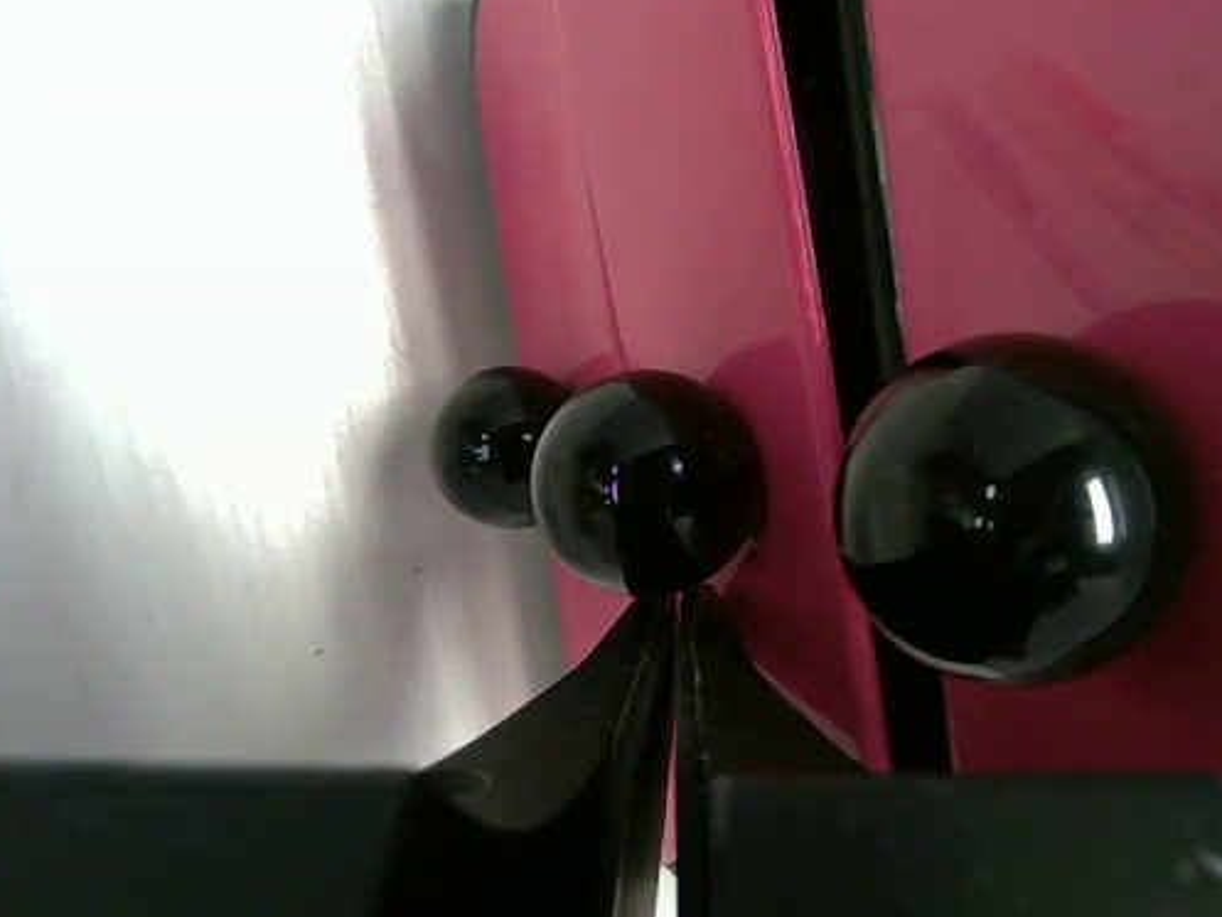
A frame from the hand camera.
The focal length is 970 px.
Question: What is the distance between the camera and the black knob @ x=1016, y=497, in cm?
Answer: About 8 cm.

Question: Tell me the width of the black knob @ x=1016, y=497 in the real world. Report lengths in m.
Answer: It measures about 0.03 m.

